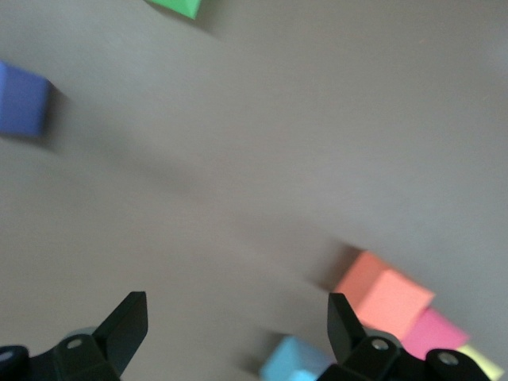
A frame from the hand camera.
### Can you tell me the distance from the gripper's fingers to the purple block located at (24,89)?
28.8 centimetres from the fingertips.

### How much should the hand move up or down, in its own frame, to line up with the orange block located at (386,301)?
Shift 5.9 centimetres down.

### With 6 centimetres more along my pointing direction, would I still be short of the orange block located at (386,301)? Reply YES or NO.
YES

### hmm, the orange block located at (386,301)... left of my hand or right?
Right, no doubt.

